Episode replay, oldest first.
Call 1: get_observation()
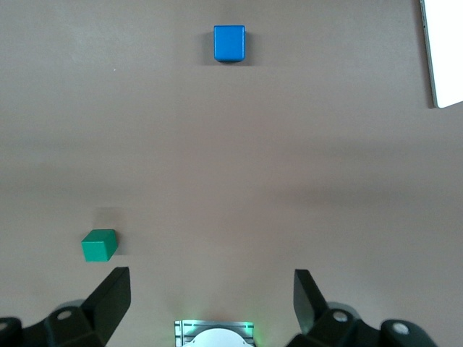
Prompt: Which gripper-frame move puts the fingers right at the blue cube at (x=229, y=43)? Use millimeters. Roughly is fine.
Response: Right by 8 mm; up by 235 mm; forward by 307 mm.

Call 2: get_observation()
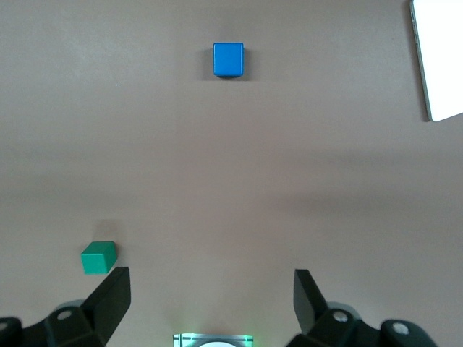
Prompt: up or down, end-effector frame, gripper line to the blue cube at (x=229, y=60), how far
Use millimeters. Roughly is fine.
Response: Up by 211 mm.

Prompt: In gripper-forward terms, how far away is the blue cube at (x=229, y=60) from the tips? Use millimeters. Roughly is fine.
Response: ~319 mm.

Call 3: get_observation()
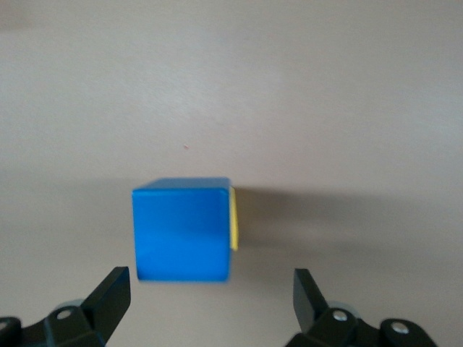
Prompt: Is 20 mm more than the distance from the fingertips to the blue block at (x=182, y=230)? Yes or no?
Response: No.

